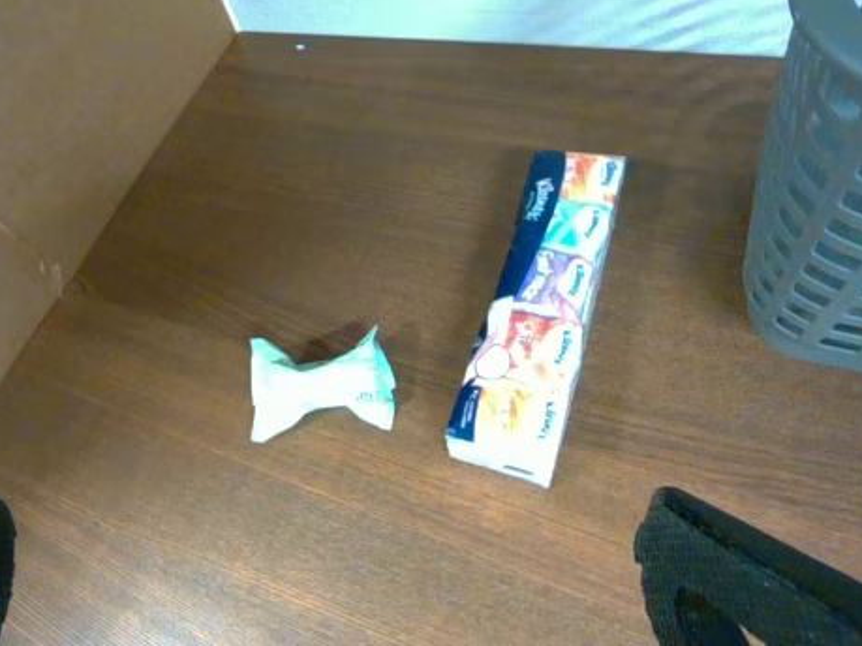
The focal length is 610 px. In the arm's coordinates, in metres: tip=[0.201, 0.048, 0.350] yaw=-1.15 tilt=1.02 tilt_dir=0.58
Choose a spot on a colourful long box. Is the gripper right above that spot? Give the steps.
Colourful long box: pixel (504, 432)
Where the gripper would land: (482, 641)
Gap right in the picture ≈ 0.030 m
Gap up in the picture ≈ 0.120 m
Picture right, in the arm's axes = (cos(yaw), sin(yaw)) = (cos(-1.15), sin(-1.15)) = (0.408, -0.913)
Picture up, in the arm's axes = (-sin(yaw), cos(yaw)) = (0.913, 0.408)
Move = gap right * picture right + gap up * picture up = 0.030 * (0.408, -0.913) + 0.120 * (0.913, 0.408) = (0.122, 0.022) m
New position = tip + move = (0.201, 0.048) + (0.122, 0.022) = (0.323, 0.070) m
Length of the move = sqrt(0.122^2 + 0.022^2) = 0.124 m
Lined up (within 0.02 m)? 0.124 >= 0.02, so no
